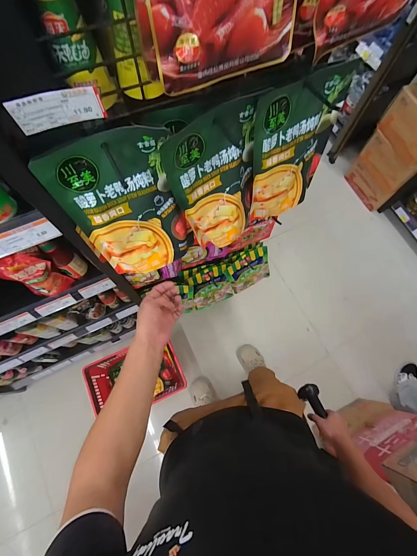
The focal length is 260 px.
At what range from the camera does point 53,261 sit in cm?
60.0

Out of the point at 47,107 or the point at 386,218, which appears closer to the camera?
the point at 47,107

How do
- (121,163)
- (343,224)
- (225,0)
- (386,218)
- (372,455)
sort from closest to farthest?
(225,0)
(121,163)
(372,455)
(386,218)
(343,224)

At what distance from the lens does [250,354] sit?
135.5 centimetres

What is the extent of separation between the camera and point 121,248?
46.9cm

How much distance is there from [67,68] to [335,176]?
197.0cm

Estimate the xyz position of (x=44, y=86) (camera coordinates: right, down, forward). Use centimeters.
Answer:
(-17.3, -20.2, 27.9)

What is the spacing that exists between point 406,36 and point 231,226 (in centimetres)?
140.4

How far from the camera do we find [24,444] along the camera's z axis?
4.480 ft

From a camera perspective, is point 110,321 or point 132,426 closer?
point 132,426

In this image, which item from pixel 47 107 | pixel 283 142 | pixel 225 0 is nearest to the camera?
pixel 225 0

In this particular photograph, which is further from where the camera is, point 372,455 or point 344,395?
point 344,395

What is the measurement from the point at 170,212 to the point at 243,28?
0.264 metres

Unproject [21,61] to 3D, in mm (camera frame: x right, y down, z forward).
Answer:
(-180, -208, 255)

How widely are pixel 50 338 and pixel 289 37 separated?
104.2 centimetres

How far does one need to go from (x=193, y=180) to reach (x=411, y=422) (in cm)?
115.4

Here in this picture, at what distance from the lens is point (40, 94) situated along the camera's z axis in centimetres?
27.6

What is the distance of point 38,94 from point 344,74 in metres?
0.422

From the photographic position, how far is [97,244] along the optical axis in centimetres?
45.8

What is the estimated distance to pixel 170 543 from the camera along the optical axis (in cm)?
21.6

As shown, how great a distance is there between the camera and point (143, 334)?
0.465 metres

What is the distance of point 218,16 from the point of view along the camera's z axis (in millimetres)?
228

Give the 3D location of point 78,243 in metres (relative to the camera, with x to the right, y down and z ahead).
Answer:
(-0.242, -0.063, 0.480)
